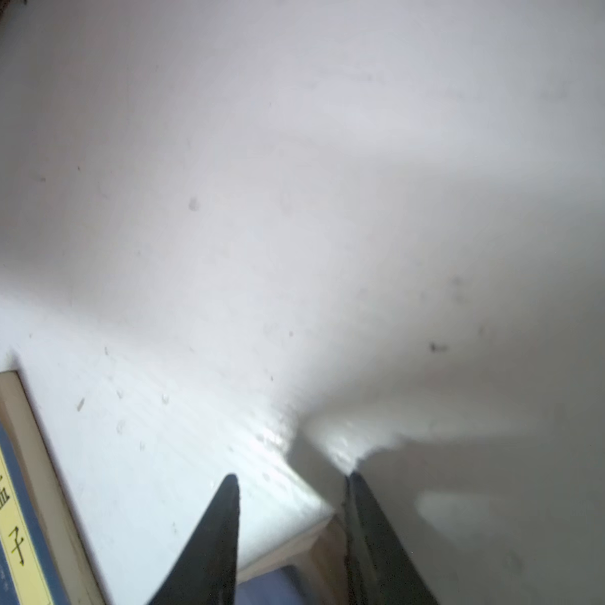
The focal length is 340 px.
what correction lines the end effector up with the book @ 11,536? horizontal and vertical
Left by 141 millimetres, down by 86 millimetres.
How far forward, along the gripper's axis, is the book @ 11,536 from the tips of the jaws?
About 38 millimetres.
